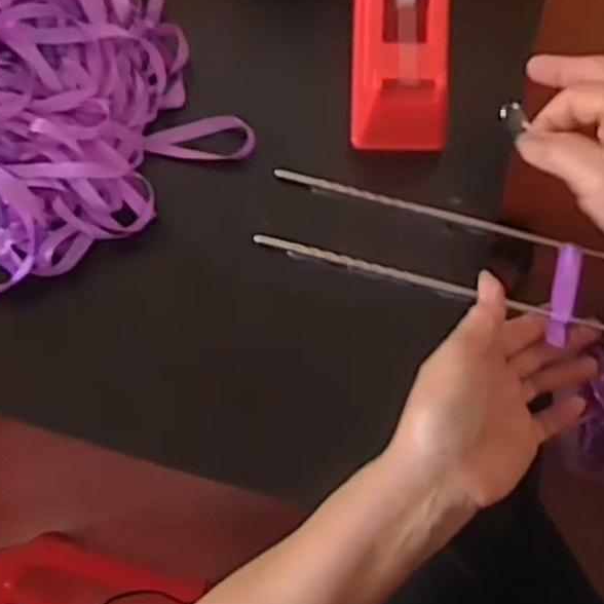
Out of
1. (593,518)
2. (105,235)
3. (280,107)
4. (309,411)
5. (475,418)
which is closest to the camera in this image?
(475,418)

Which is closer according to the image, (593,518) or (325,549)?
(325,549)

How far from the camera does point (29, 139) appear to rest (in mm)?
461

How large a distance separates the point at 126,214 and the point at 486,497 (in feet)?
0.904

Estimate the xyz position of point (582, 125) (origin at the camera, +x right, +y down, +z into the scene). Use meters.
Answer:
(0.152, -0.095, 0.411)

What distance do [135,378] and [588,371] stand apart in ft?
0.983

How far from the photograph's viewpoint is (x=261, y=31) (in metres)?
0.638

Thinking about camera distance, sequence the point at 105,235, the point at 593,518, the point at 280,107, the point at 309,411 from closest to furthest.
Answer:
the point at 105,235, the point at 309,411, the point at 280,107, the point at 593,518

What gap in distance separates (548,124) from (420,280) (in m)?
0.116

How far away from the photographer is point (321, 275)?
20.63 inches

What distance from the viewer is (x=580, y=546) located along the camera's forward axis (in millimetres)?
1121

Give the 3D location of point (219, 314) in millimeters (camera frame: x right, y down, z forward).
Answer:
(-58, 9, 520)

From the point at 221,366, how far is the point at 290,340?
0.169ft

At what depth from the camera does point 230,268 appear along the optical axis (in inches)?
20.39

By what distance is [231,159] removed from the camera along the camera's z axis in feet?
1.666

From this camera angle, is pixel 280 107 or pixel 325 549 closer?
pixel 325 549

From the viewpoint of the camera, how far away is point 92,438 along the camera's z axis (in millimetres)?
511

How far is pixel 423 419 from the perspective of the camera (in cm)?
39.3

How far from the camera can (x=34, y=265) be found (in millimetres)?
462

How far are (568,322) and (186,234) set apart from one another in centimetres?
25.6

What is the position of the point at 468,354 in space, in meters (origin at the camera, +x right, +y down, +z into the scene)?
(0.089, 0.028, 0.400)

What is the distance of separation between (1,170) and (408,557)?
0.324m
